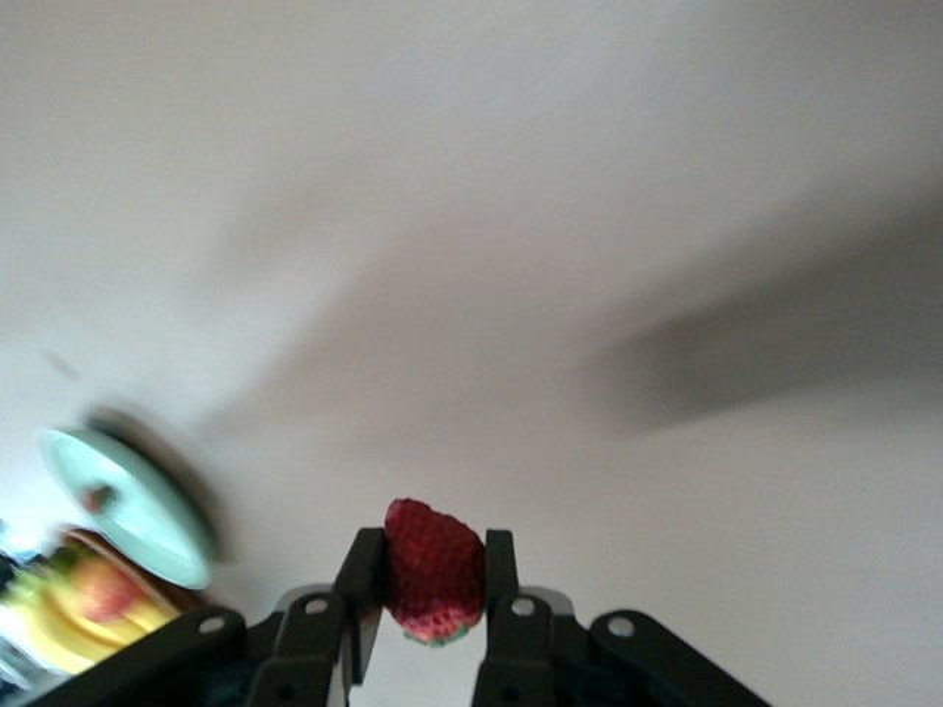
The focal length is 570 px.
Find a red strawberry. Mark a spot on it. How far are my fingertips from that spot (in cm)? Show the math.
Where the fingertips would meet: at (437, 563), depth ~ 16.4 cm
Red strawberry: at (435, 572), depth ~ 14.1 cm
Ahead = object depth - fingertip depth = 14.1 - 16.4 = -2.3 cm
Right of the fingertips ~ 0.1 cm
Down from the fingertips ~ -0.6 cm
Distance = sqrt(ahead**2 + right**2 + down**2) = sqrt((-2.3)**2 + 0.1**2 + (-0.6)**2) = 2.4 cm
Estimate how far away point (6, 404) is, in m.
0.60
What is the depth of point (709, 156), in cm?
16.7
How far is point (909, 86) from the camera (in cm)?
13.8
